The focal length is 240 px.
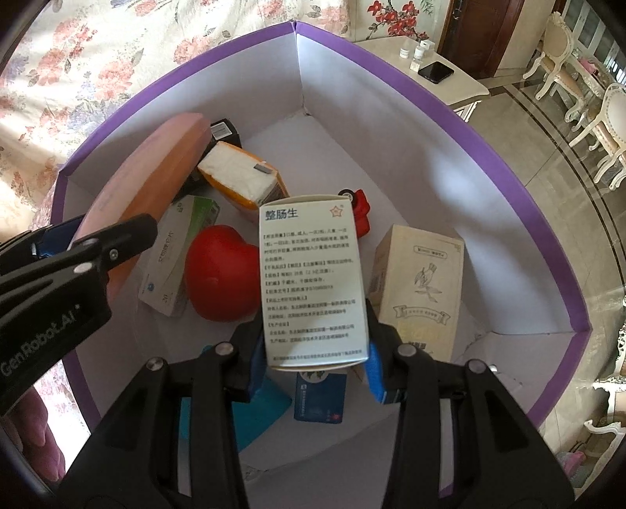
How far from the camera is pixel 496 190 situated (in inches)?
3.58

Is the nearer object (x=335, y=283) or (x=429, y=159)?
(x=335, y=283)

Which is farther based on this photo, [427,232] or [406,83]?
[427,232]

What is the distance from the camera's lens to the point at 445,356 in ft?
0.382

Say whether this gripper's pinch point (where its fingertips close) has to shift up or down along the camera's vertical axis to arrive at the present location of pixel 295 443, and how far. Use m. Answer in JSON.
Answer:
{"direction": "down", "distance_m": 0.119}

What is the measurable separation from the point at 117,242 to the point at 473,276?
208 mm

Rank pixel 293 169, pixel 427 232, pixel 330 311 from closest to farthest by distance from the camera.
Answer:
pixel 330 311
pixel 427 232
pixel 293 169

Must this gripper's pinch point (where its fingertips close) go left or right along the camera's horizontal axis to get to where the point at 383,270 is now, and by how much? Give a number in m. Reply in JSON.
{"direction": "right", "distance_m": 0.039}

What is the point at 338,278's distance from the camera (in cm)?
9.2

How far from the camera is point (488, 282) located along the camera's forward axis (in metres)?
0.128

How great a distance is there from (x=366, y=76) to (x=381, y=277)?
0.128 meters

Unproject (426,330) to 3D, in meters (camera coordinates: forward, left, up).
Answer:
(0.121, -0.062, -0.049)

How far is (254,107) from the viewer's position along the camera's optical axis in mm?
201

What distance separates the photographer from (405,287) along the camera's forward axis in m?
0.129

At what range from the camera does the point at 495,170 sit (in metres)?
0.086

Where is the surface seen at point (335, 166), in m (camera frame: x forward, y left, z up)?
(0.214, -0.017, 0.071)

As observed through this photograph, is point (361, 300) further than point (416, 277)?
No

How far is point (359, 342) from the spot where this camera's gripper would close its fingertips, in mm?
46

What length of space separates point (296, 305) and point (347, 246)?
3.1 centimetres

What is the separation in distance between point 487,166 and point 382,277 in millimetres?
85

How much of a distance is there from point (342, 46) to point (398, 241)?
135 millimetres

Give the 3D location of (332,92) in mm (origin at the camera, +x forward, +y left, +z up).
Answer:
(171, -13, 125)

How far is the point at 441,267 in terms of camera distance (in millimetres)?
131

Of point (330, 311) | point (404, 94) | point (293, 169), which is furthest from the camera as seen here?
point (293, 169)

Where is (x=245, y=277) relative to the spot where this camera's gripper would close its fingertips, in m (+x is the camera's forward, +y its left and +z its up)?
(0.015, 0.045, 0.016)

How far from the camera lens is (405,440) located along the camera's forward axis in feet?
0.135

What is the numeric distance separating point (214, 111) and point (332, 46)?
11.6 cm
